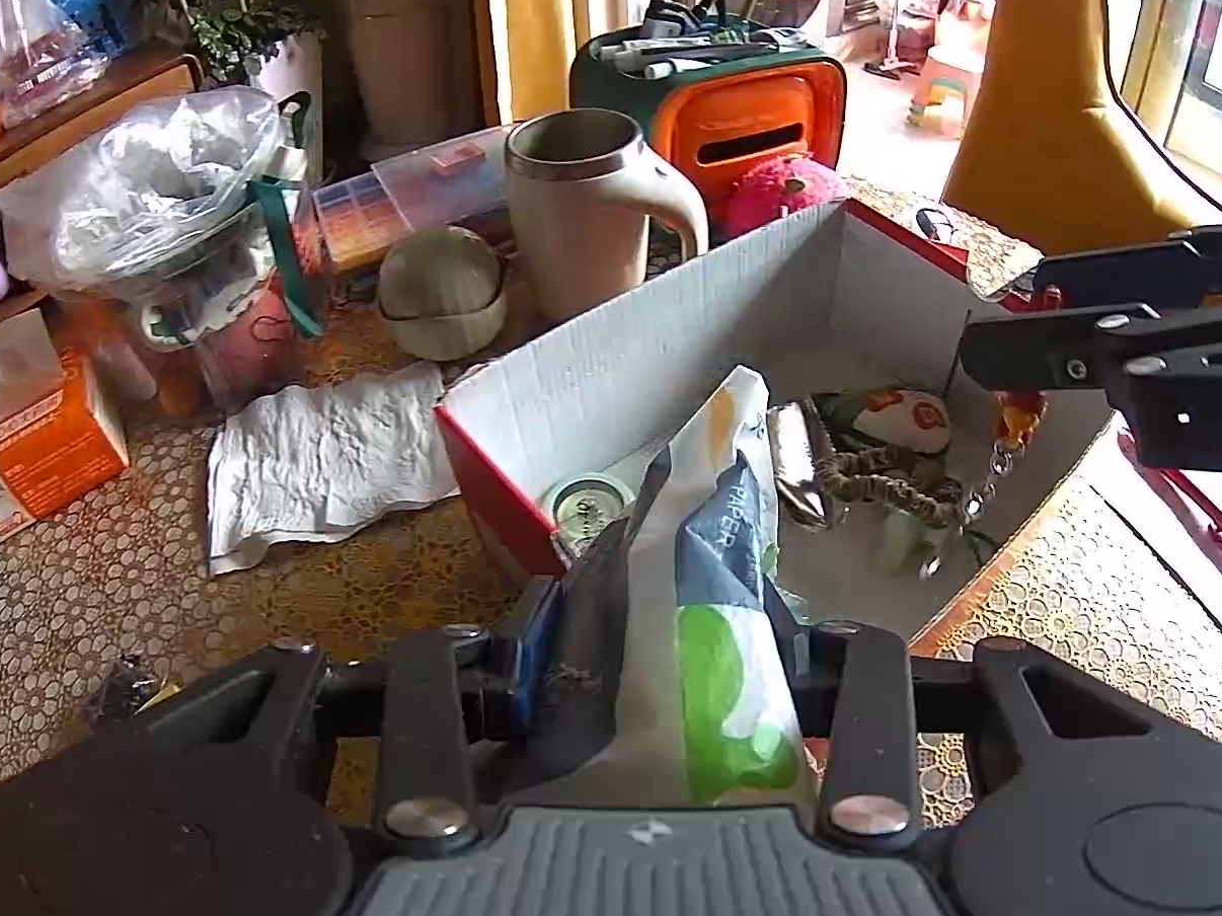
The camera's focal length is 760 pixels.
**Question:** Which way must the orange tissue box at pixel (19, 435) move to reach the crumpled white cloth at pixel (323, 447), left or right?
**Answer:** Right

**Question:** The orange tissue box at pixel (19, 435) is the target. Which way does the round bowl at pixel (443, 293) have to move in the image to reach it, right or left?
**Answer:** Left

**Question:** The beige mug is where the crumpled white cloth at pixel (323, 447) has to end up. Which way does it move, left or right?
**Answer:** Right

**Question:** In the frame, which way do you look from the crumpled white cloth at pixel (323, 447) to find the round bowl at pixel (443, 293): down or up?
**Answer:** Up

